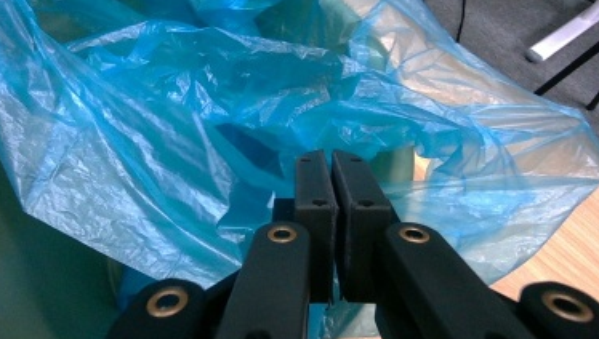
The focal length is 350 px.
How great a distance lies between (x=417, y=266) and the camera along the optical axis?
6.2 centimetres

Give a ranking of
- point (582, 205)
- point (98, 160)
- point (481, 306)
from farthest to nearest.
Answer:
point (582, 205) → point (98, 160) → point (481, 306)

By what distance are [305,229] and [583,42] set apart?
1813mm

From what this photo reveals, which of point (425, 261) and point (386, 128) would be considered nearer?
point (425, 261)

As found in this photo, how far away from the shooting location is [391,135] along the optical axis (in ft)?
0.458

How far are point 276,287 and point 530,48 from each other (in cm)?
159.5

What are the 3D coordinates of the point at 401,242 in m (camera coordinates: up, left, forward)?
(-0.014, -0.020, 0.069)

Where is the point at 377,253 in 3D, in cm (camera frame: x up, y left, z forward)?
(-1.8, -1.6, 7.5)

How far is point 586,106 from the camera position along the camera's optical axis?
1223 mm

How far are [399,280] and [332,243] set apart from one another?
20 millimetres

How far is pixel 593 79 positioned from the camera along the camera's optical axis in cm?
130.6

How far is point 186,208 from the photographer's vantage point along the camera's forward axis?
0.130 m

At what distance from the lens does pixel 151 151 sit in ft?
0.442

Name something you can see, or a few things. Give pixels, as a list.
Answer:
- bag (194, 109)

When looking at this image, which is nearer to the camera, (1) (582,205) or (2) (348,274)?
(2) (348,274)

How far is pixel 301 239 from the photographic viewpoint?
0.071 metres

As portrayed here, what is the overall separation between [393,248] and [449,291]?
1.4 cm

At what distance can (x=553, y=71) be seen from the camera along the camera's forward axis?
1310 mm
